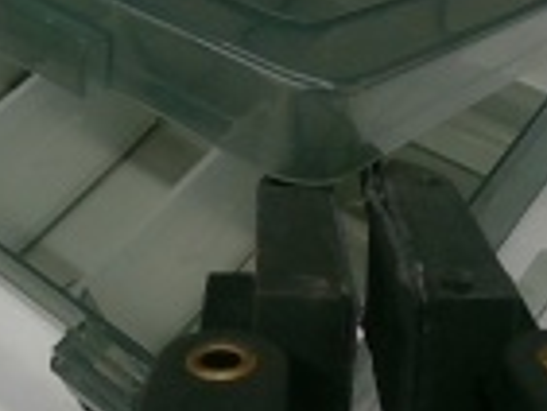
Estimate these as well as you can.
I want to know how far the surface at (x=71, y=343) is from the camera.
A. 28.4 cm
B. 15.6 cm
B

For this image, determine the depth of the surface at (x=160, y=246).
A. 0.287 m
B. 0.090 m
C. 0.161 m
C

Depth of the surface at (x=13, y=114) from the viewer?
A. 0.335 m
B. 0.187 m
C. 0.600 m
B

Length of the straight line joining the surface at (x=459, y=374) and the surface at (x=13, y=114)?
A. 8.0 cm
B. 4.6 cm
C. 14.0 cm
C

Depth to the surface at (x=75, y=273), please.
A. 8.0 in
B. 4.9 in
A

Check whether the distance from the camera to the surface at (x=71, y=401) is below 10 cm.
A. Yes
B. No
B

